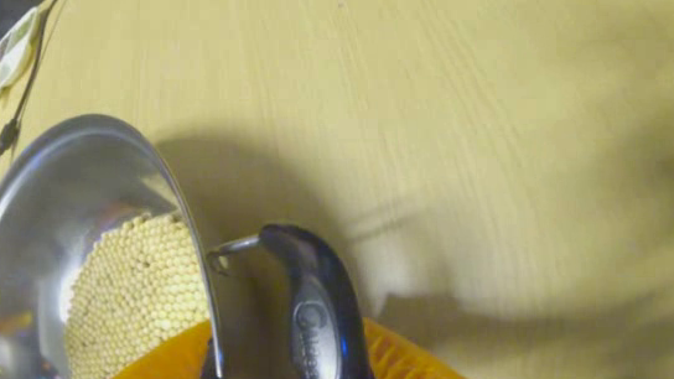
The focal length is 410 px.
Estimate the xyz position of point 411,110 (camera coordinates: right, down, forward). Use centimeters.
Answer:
(3.9, -4.5, 20.1)

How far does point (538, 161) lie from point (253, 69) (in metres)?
0.18

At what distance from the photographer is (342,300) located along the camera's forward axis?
0.11m

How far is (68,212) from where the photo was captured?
0.754 ft

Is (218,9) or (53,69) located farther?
(53,69)

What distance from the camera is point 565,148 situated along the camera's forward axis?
167mm

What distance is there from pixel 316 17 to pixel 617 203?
0.21 meters

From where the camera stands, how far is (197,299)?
0.638ft

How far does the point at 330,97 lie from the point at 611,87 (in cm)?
15.7

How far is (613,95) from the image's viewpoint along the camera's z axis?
0.529 feet

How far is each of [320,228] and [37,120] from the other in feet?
1.23

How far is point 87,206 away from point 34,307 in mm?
112

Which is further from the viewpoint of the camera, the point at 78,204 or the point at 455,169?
the point at 78,204

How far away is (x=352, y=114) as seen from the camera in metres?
0.21

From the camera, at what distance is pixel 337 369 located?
0.10 metres

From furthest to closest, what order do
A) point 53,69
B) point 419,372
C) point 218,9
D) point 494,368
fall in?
point 53,69, point 218,9, point 494,368, point 419,372

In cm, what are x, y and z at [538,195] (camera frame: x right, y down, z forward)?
(9.3, 0.5, 16.8)

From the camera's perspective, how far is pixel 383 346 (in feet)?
0.40

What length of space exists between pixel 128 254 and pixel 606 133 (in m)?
0.28

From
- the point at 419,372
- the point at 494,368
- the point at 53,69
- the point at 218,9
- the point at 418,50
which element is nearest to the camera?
the point at 419,372

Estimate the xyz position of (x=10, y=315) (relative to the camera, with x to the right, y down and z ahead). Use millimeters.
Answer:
(-242, 119, 216)

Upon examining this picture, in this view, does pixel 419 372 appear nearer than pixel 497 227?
Yes

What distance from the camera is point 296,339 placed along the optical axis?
10.7cm
